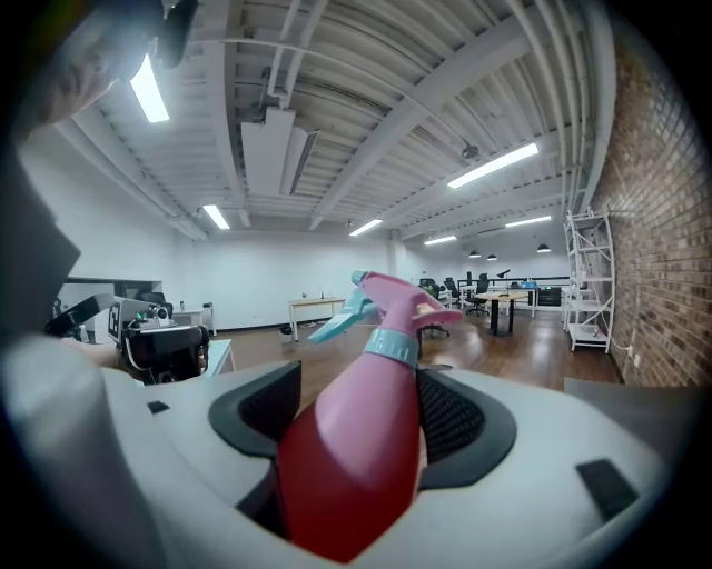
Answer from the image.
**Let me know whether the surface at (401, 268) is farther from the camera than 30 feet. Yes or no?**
no

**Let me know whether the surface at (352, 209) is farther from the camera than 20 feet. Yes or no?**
no

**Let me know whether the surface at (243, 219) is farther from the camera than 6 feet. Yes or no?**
yes

